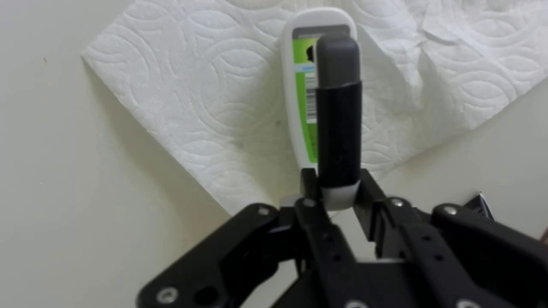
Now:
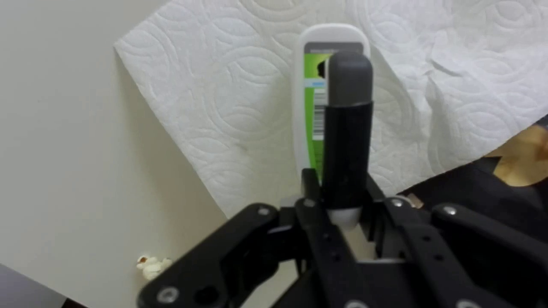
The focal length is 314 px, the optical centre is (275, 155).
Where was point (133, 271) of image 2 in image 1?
out of view
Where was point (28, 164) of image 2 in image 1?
out of view
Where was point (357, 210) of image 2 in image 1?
on the gripper
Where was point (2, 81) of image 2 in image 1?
out of view
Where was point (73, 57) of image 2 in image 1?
out of view
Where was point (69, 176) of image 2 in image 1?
out of view
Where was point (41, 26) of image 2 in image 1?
out of view
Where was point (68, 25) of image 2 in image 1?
out of view
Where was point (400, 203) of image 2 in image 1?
on the gripper
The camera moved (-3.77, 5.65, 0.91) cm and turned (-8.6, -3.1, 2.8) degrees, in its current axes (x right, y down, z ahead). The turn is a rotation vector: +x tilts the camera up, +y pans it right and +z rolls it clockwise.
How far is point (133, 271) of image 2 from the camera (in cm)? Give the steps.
Match in image 1: out of view, so can't triangulate
Estimated depth ≈ 29.0 cm
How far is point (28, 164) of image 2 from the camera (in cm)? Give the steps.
Match in image 1: out of view, so can't triangulate
Estimated depth ≈ 23.2 cm
